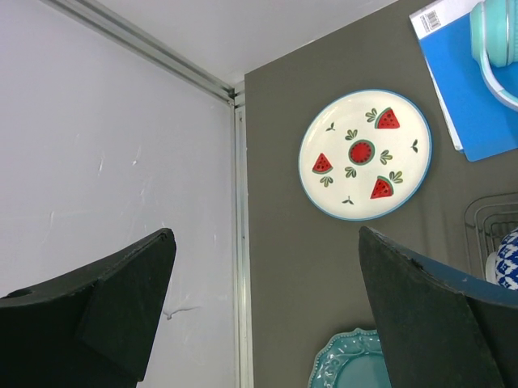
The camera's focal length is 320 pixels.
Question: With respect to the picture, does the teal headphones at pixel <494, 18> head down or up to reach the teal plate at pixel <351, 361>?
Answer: Down.

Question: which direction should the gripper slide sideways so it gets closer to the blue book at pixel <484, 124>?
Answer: Right.

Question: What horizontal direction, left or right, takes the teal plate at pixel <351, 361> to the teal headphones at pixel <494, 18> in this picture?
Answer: Right.

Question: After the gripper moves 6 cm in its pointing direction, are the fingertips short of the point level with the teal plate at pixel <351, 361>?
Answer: No.

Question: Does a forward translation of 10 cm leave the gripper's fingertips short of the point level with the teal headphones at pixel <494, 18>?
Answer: Yes.

